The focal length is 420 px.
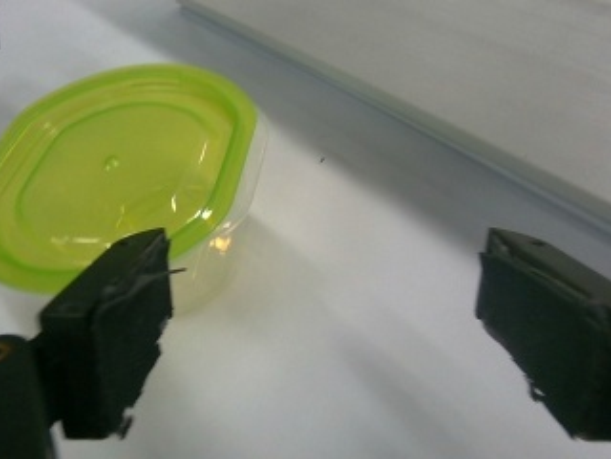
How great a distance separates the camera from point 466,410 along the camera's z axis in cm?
14.6

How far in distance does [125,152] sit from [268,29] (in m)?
0.146

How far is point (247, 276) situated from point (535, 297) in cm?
12.6

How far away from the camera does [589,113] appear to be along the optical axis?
0.631ft

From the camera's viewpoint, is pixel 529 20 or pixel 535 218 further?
pixel 529 20

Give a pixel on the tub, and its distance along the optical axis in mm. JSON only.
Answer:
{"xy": [104, 173], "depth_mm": 159}

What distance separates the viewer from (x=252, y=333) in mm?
169

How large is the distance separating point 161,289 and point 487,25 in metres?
0.239

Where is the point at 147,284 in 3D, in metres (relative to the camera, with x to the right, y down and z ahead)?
(-0.030, 0.010, 0.077)

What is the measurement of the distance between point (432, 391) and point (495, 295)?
7.5 centimetres

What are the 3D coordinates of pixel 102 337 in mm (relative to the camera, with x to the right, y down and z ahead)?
(-32, 17, 63)

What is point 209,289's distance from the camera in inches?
7.16

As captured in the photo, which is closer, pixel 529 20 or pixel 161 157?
pixel 161 157

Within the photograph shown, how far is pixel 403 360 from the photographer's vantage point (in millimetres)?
157

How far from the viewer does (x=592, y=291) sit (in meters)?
0.070

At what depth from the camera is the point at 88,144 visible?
163 mm

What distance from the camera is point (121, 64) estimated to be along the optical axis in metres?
0.285

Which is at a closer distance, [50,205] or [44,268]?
[44,268]
